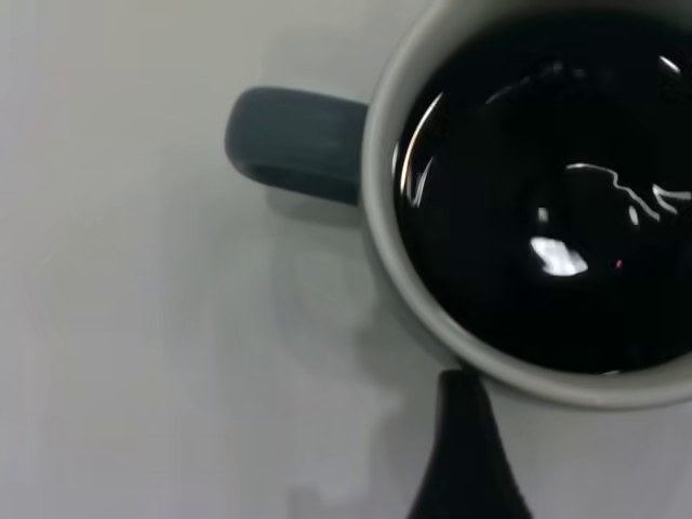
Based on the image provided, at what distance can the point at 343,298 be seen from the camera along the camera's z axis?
22.1 centimetres

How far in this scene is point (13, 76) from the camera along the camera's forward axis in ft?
0.817

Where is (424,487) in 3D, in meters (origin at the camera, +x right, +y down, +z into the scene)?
(0.010, 0.030, 0.090)

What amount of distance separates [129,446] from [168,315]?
47mm

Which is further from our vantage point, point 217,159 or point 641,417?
point 217,159

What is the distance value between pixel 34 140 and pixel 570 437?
0.213 m

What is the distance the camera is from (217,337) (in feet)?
0.748

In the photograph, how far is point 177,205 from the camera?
0.233 m

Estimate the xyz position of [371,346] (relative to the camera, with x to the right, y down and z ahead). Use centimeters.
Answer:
(0.6, 2.6, 21.7)

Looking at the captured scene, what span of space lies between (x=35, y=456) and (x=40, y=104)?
0.128 meters

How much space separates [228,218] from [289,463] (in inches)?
3.37

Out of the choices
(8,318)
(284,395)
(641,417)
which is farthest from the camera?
(8,318)

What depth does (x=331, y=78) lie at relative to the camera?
22.4 centimetres

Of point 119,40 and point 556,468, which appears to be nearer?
point 556,468

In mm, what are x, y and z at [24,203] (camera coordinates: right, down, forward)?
(-121, -23, 245)

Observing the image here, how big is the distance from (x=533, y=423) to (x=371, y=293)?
6.5cm

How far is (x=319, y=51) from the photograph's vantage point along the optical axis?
0.226 meters

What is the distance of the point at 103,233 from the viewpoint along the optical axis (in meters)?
0.238

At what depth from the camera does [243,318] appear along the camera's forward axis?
22.7 cm

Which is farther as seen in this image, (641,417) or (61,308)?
(61,308)

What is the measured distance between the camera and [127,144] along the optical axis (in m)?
0.238

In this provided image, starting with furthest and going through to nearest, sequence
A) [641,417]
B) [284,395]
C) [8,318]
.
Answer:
[8,318] > [284,395] > [641,417]

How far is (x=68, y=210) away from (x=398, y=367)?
13.2cm
